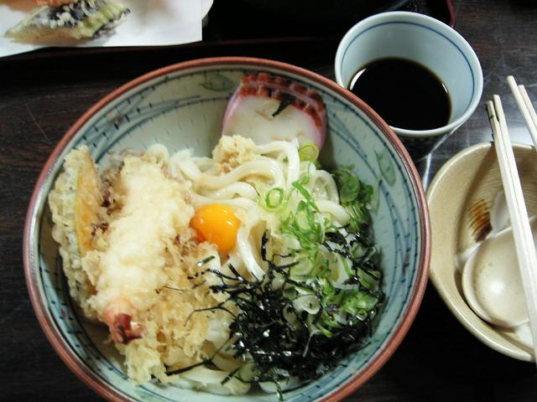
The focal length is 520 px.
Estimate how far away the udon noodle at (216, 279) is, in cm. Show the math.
Edge pixels: (61, 262), (379, 262)
Real size: about 15.6 cm
Size in the image = 379 - 61 = 318 px
Depth = focal length * real size / size in the image = 520 * 15.6 / 318 = 25.5 cm
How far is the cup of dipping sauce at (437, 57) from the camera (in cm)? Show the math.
Edge pixels: (358, 22), (464, 122)
Real size: about 9.5 cm
Size in the image = sqrt((464 - 358)^2 + (122 - 22)^2) = 146 px
Depth = focal length * real size / size in the image = 520 * 9.5 / 146 = 33.8 cm
